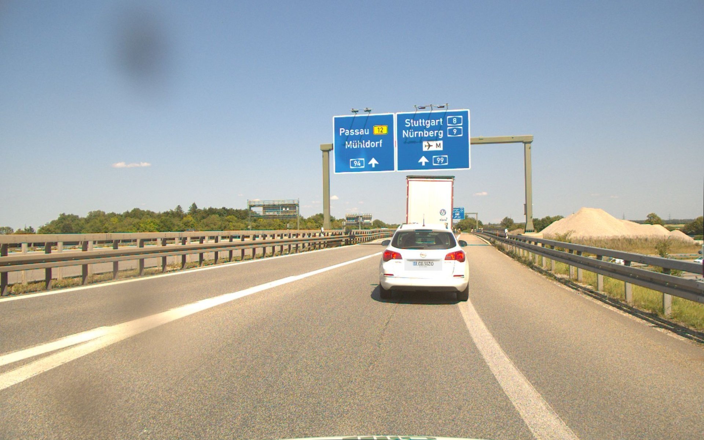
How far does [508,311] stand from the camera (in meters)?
10.5

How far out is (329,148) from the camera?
44.0 meters

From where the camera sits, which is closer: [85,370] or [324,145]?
[85,370]

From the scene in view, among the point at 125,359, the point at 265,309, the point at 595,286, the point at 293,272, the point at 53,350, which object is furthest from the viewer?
the point at 293,272

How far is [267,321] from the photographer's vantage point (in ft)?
29.6

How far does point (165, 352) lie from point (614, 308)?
856 centimetres

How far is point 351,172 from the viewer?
143 feet

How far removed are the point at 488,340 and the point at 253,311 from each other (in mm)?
4122

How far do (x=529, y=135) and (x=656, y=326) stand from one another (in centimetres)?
3380

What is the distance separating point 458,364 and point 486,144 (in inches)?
1455

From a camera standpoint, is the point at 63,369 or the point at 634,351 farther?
the point at 634,351

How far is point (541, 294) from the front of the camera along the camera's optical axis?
13.1 metres

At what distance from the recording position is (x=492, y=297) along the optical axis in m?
12.4

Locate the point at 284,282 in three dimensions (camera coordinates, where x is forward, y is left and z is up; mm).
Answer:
(14912, 1842, -1593)

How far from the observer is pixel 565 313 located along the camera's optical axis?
10435 mm

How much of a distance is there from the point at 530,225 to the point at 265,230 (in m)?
21.4

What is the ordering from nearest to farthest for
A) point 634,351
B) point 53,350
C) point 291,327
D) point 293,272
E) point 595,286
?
1. point 53,350
2. point 634,351
3. point 291,327
4. point 595,286
5. point 293,272

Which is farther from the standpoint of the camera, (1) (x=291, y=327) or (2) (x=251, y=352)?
(1) (x=291, y=327)

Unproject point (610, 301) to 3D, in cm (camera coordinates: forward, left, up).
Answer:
(1229, -524, -169)

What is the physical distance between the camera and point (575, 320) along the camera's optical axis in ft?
31.6

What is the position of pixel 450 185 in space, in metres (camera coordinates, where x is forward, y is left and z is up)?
(31.91, -4.98, 1.60)

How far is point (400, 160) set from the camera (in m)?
43.0

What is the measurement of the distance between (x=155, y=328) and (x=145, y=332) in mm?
234
